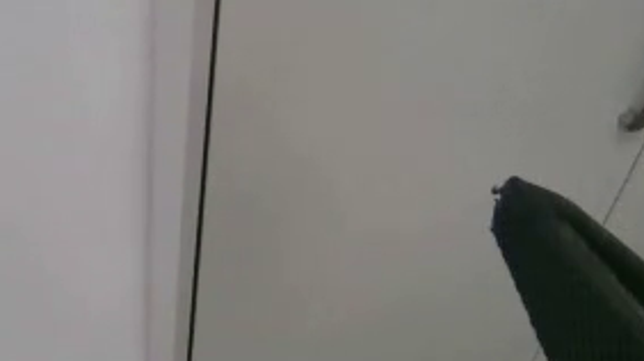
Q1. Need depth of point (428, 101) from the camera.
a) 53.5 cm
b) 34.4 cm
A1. b) 34.4 cm

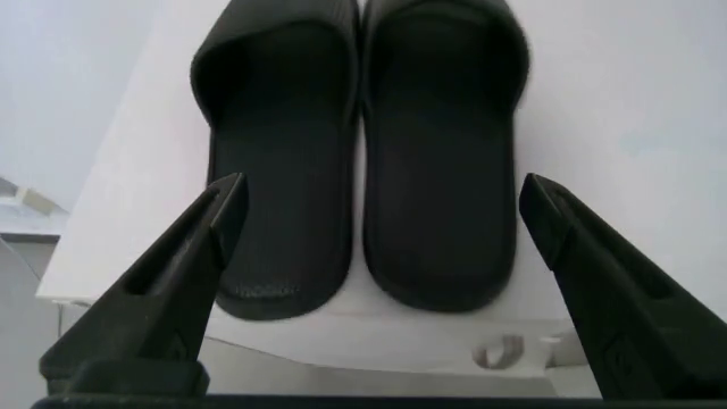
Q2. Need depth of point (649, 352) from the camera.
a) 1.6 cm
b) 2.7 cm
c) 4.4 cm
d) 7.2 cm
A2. d) 7.2 cm

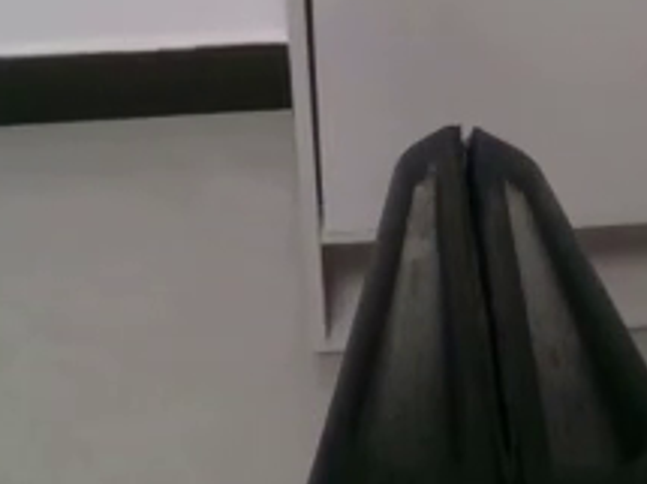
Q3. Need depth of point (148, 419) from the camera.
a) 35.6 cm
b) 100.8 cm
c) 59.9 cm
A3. c) 59.9 cm

